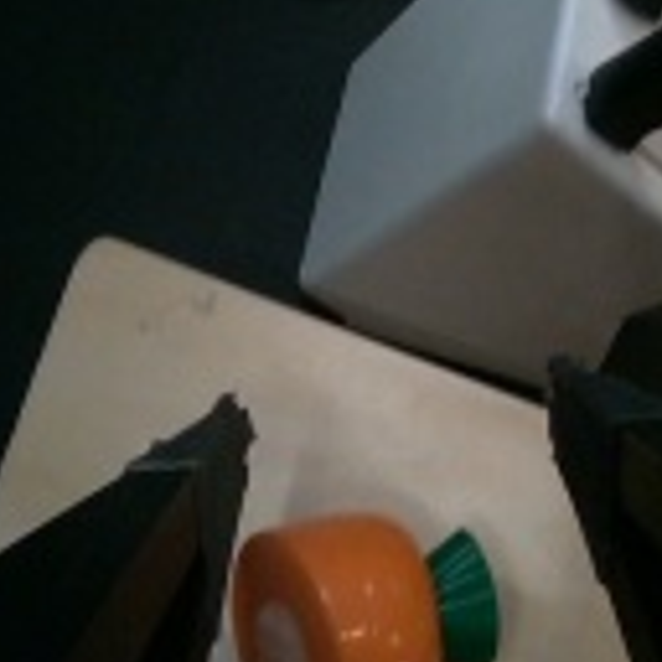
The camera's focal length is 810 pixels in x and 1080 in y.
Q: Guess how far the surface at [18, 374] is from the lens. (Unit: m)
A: Roughly 0.305 m.
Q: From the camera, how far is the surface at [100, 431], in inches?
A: 7.2 in from the camera.
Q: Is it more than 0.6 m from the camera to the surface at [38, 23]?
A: No
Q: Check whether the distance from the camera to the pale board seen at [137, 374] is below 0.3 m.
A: Yes
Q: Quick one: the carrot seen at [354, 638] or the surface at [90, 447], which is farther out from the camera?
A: The surface at [90, 447] sits farther back.
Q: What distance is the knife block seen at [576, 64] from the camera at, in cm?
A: 17.1 cm from the camera.
